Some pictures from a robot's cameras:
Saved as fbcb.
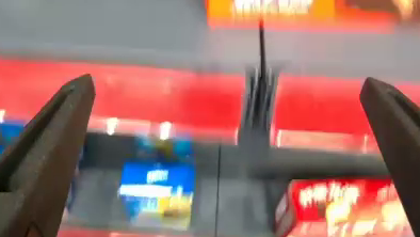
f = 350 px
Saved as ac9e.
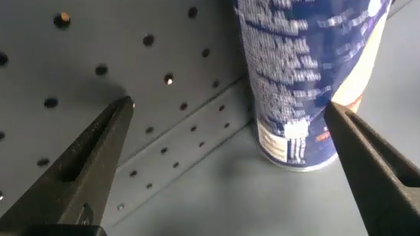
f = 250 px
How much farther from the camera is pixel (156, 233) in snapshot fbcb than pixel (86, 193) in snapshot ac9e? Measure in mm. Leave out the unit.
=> 485
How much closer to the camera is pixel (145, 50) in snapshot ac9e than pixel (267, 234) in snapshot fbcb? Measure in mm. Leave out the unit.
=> 460
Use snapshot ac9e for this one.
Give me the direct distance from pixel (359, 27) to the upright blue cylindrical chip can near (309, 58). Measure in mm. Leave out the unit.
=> 20
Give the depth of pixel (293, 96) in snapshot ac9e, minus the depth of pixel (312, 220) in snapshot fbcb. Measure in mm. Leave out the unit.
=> -371
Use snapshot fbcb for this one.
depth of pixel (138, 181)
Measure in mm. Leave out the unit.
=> 476
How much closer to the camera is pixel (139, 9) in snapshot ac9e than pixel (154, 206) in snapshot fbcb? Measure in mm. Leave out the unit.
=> 402
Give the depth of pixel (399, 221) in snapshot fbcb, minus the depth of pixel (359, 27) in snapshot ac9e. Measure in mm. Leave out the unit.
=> 410
